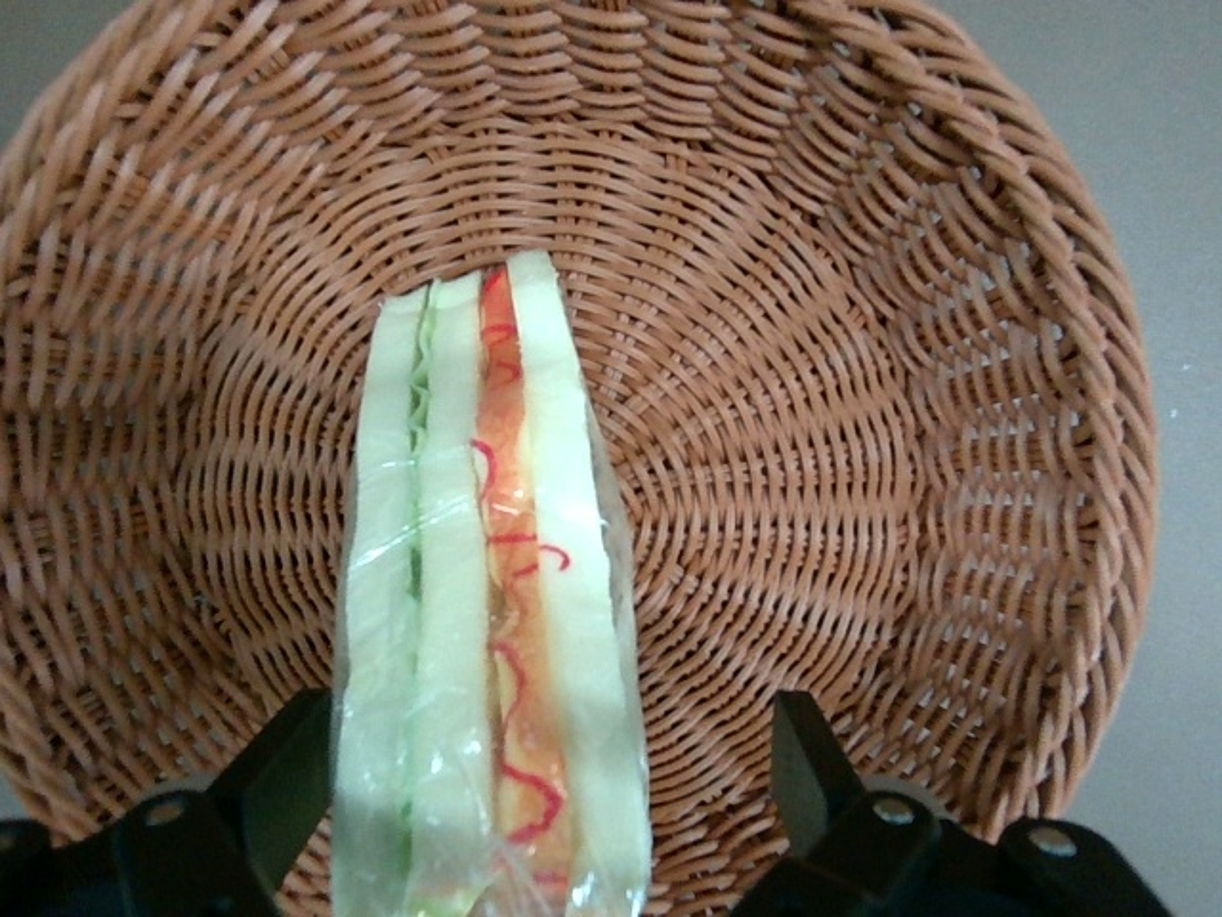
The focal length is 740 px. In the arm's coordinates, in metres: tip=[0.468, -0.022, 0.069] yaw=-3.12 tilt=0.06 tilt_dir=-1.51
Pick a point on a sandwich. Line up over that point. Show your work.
Sandwich: pixel (487, 574)
Going straight down, the gripper lands at: (561, 705)
Gap right in the picture ≈ -0.010 m
Gap up in the picture ≈ 0.036 m
Picture right, in the arm's axes = (cos(yaw), sin(yaw)) = (cos(-3.12), sin(-3.12)) = (-1.000, -0.022)
Picture up, in the arm's axes = (-sin(yaw), cos(yaw)) = (0.022, -1.000)
Move = gap right · picture right + gap up · picture up = -0.010 · (-1.000, -0.022) + 0.036 · (0.022, -1.000) = (0.011, -0.036) m
Target = tip + move = (0.468, -0.022) + (0.011, -0.036) = (0.479, -0.058) m
Length of the move = √(0.011² + (-0.036)²) = 0.038 m
Lined up before moving (within 0.02 m)? 0.038 ≥ 0.02, so no
